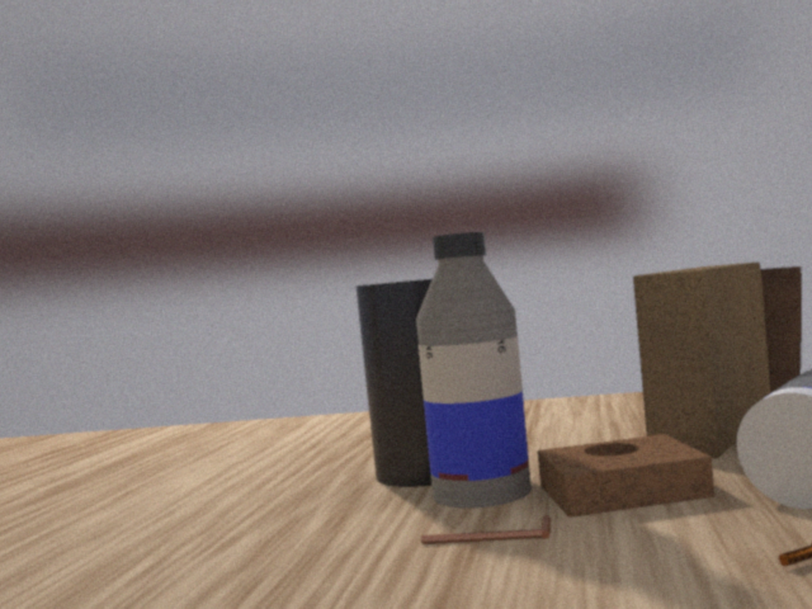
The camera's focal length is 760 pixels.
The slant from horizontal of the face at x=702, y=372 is 90 degrees.
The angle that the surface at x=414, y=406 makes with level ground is 90 degrees.
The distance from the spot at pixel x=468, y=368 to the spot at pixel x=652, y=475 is 0.110 m.
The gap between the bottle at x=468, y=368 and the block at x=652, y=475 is 0.005 m.
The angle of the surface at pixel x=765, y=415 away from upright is 0 degrees.
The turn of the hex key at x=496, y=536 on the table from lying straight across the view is 12 degrees.
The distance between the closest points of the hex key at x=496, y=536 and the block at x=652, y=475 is 0.010 m.
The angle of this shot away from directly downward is 89 degrees.
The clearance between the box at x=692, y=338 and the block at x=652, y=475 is 0.027 m.
